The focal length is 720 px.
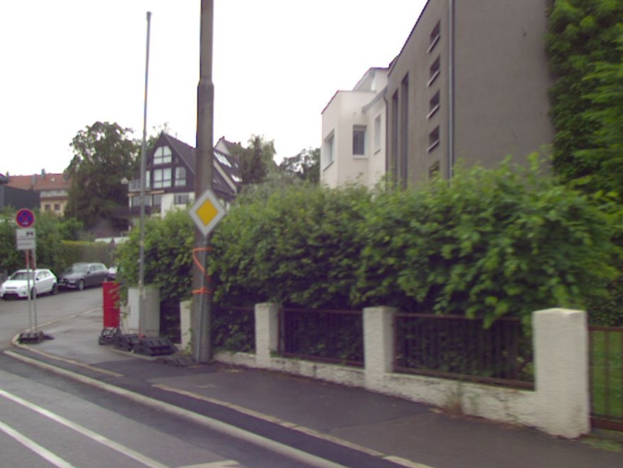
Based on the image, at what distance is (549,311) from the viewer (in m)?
7.24

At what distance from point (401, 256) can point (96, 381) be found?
4752 millimetres

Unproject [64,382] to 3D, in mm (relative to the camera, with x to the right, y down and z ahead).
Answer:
(-3675, 2143, 10320)

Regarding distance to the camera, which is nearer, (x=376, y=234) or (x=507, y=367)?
(x=507, y=367)

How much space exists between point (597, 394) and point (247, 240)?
563 centimetres

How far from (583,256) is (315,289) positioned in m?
3.56

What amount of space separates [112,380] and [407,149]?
43.0 feet

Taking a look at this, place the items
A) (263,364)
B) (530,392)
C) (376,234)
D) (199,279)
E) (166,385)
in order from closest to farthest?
(530,392) < (376,234) < (166,385) < (263,364) < (199,279)

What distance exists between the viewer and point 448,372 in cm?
877

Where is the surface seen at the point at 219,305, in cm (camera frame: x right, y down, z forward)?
(-157, 119, 1213)

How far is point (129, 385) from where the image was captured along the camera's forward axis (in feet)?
31.7

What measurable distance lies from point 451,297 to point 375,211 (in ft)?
4.86

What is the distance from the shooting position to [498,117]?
1708cm

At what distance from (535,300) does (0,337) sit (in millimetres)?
14695

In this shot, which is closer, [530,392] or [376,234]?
[530,392]

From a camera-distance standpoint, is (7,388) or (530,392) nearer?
(530,392)

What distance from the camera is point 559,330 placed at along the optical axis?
7175 millimetres

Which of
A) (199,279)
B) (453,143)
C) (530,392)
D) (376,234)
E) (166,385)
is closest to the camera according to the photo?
(530,392)

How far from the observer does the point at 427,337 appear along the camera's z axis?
355 inches

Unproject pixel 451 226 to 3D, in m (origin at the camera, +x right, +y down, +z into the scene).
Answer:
(1.55, -0.07, 8.37)

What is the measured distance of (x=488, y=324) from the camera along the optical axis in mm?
9085

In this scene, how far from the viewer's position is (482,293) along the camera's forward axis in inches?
316

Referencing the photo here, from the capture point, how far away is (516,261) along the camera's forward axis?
7.58 metres
